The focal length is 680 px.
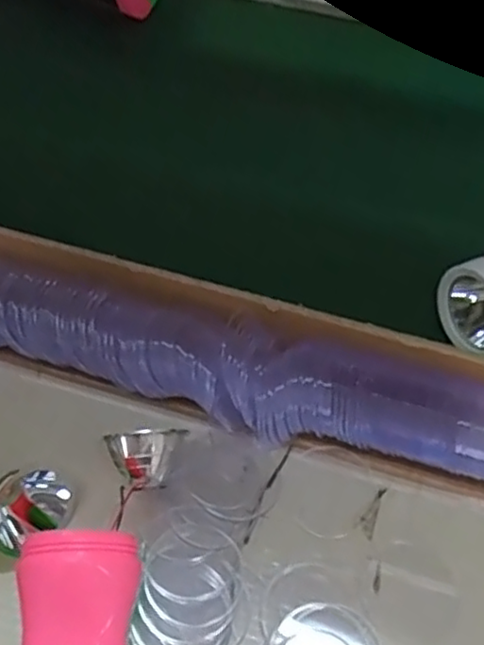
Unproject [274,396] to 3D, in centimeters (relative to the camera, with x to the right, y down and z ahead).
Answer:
(1.4, 3.4, 30.5)

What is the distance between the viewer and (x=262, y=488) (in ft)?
1.073

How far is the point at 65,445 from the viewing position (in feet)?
1.099

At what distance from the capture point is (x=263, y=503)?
32.3 centimetres

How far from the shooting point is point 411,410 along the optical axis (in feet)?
0.994

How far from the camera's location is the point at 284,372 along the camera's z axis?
0.311 m

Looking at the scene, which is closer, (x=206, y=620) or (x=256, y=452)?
(x=206, y=620)

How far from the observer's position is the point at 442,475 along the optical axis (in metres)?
0.324

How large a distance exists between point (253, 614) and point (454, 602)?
0.090 meters

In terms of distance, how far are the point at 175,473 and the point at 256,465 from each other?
0.134 feet

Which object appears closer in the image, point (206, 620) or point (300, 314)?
point (206, 620)

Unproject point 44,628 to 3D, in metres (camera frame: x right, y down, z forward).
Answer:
(-0.077, 0.120, 0.257)

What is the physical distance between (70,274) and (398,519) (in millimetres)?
199

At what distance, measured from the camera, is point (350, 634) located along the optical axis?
295 millimetres

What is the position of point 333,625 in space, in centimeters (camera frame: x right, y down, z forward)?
(4.1, 13.5, 29.7)

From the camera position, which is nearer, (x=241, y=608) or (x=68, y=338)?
(x=241, y=608)

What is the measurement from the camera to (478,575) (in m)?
0.309

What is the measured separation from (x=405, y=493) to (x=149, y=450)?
0.410 ft

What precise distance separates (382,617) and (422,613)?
18mm

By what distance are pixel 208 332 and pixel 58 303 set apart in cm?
7.6

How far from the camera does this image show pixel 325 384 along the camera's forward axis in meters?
0.309
